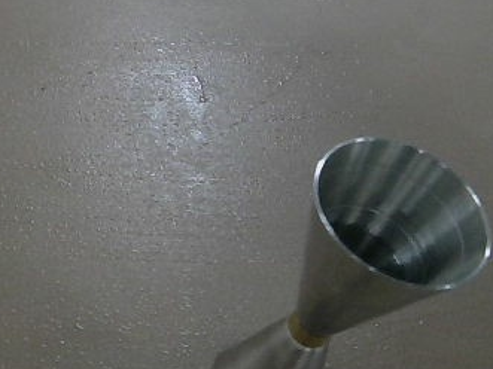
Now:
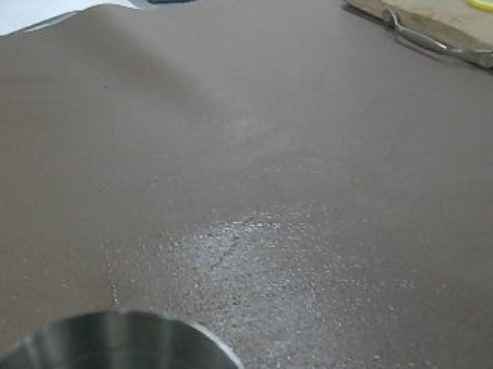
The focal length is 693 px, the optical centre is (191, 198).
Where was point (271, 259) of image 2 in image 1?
[326, 84]
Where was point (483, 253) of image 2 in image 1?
[486, 112]
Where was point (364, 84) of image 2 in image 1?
out of view
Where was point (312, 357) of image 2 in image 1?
hidden
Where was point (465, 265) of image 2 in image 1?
[472, 119]
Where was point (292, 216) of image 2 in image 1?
[342, 49]
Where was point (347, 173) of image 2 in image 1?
[386, 17]
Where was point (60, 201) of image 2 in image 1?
out of view
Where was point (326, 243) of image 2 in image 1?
[369, 79]
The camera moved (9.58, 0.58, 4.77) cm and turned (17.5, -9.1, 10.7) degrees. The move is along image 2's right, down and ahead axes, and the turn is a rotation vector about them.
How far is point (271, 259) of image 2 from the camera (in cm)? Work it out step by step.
Same point in image 1: (326, 84)
Lens distortion: small
With the camera's turn undone = (326, 84) rotated by (-17.5, 9.1, -10.7) degrees = (439, 262)
Shift in x = 439 − 271 = 168 px
Pixels from centre = 439 − 191 = 248 px
Depth = (focal length × move right − pixels from centre × move ahead) / shift = (693 × 9.58 − 248 × 4.77) / 168 = (6638.94 − 1182.96) / 168 = 5455.98 / 168 = 32.5 cm
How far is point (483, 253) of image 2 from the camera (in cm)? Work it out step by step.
Same point in image 1: (486, 112)
Lens distortion: small
With the camera's turn undone = (486, 112) rotated by (-17.5, 9.1, -10.7) degrees = (622, 257)
Shift in x = 622 − 483 = 139 px
Pixels from centre = 622 − 191 = 431 px
Depth = (focal length × move right − pixels from centre × move ahead) / shift = (693 × 9.58 − 431 × 4.77) / 139 = (6638.94 − 2055.87) / 139 = 4583.07 / 139 = 33.0 cm
